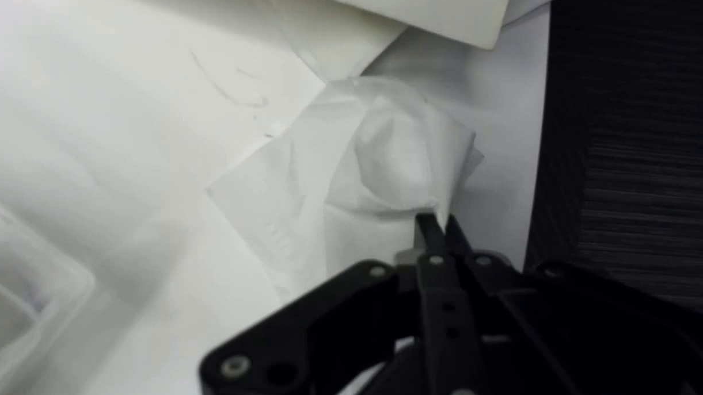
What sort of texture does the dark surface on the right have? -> fine streaks, like wood grain
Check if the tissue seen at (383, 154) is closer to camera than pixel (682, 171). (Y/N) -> Y
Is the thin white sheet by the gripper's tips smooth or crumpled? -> crumpled
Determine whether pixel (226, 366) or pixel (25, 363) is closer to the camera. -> Pixel (226, 366)
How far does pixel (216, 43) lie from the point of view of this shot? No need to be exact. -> 204 millimetres
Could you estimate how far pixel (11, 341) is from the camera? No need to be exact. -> 210 millimetres
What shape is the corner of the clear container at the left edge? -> The container's corner is rounded.
